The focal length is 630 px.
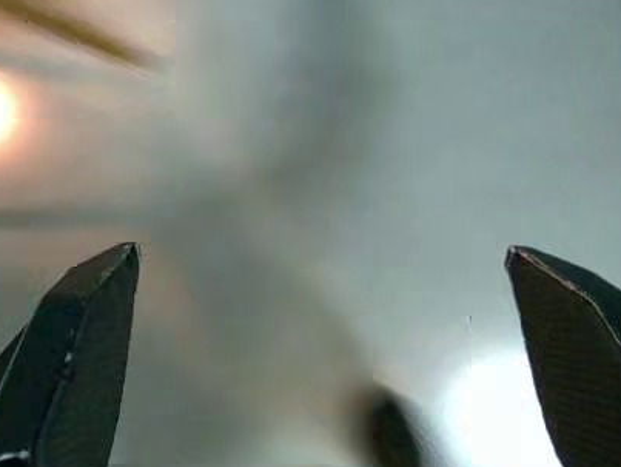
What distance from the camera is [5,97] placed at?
895 millimetres

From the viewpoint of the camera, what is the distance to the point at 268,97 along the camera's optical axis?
0.83 meters

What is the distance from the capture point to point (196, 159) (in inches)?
33.18

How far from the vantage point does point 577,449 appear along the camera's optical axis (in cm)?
9.2

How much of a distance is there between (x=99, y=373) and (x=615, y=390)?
0.07m

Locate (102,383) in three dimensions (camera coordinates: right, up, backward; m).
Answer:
(-0.029, -0.021, -0.088)

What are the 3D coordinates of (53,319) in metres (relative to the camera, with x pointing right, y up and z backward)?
(-0.033, -0.011, -0.080)

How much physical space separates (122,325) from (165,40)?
0.81 m

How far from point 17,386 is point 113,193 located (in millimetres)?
822

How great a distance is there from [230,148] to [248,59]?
0.12 m

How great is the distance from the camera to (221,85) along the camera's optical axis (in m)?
0.84

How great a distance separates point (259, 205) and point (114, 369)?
742 mm

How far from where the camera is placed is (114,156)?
856mm

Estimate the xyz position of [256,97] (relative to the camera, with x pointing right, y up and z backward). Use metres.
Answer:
(-0.074, 0.184, -0.833)

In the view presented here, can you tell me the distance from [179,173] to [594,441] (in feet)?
2.61

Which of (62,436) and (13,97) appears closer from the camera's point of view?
(62,436)

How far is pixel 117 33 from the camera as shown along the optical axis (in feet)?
2.80

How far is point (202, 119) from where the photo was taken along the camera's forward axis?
2.752 ft

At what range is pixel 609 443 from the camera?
3.29 inches
